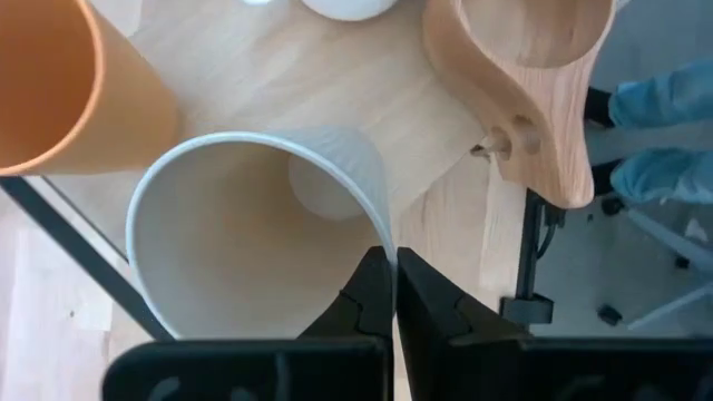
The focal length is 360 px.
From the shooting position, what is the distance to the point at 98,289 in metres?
0.358

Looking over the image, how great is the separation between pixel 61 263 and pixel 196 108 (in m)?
0.262

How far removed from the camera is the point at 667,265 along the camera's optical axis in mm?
1299

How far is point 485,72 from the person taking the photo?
191mm

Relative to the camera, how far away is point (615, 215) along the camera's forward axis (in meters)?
1.278

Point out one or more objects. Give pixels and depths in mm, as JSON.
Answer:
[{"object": "beige-grey cup", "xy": [240, 245], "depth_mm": 155}]

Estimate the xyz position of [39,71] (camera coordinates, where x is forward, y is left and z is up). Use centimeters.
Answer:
(17.3, 15.4, 6.4)

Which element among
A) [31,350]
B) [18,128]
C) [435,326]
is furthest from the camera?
[31,350]

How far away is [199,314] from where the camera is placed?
0.404 feet

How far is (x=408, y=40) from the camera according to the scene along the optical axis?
236mm

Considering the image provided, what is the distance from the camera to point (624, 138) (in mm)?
1224

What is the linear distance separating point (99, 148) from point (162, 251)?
5.8cm

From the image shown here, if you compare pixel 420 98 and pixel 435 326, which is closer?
pixel 435 326

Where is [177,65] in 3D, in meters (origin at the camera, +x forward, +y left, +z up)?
(0.223, 0.113, 0.086)

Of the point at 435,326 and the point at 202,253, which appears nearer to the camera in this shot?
the point at 435,326

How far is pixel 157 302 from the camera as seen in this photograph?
11.4 cm

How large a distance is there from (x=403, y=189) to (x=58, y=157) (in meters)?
0.175

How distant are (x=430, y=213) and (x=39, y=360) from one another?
42.0cm
